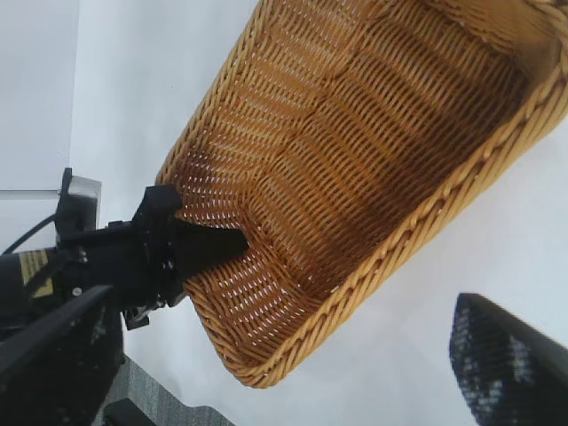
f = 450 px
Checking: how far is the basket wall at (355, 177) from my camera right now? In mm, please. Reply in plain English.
Along the camera's viewing axis, the basket wall at (355, 177) is 342 millimetres out.
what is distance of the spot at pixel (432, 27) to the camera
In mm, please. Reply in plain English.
The spot at pixel (432, 27) has a depth from the camera of 301 millimetres.
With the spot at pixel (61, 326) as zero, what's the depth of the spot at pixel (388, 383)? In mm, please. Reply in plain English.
Relative to the camera, the spot at pixel (388, 383) is deeper than the spot at pixel (61, 326) by 242 millimetres.
